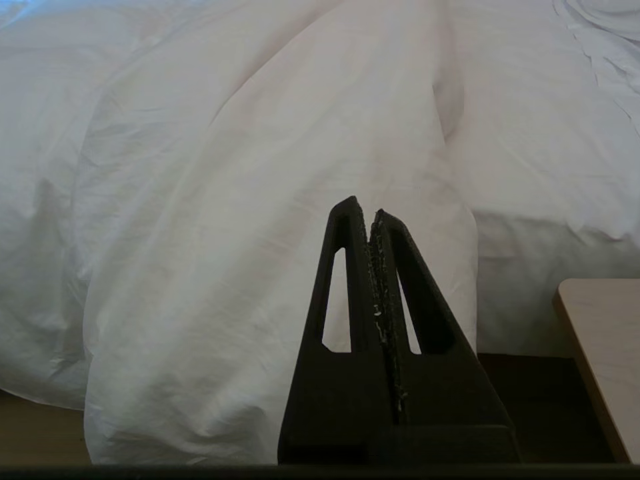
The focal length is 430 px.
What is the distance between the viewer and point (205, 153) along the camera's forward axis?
378 millimetres

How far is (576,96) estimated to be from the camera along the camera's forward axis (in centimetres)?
52.0

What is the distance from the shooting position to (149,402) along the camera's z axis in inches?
14.04

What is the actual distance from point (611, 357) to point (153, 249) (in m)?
0.391

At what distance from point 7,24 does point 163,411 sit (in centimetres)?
79.3

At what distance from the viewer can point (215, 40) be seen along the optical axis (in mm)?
437

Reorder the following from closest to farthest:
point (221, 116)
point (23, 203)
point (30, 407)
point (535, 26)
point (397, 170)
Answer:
point (397, 170) < point (221, 116) < point (23, 203) < point (535, 26) < point (30, 407)

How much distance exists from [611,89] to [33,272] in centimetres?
72.2

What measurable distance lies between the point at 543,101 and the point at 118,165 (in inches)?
18.93

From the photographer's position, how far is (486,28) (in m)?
0.690

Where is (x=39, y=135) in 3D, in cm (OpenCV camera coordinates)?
(-31.5, -11.7, 49.9)

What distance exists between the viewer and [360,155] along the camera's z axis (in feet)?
1.124

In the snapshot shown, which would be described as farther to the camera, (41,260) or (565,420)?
(565,420)

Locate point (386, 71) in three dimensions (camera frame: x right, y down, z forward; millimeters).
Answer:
(62, -158, 403)

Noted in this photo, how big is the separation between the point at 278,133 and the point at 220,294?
153 millimetres

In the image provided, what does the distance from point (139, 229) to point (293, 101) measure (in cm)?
17.9

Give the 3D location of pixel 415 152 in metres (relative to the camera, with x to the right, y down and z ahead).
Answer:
(0.077, -0.070, 0.344)

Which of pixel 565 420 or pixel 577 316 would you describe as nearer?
pixel 577 316

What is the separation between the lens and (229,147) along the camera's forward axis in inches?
15.11

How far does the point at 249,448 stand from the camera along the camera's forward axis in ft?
1.120

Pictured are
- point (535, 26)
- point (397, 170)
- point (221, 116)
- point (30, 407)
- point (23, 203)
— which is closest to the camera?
point (397, 170)

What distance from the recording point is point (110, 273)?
388mm

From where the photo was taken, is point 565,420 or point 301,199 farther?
point 565,420
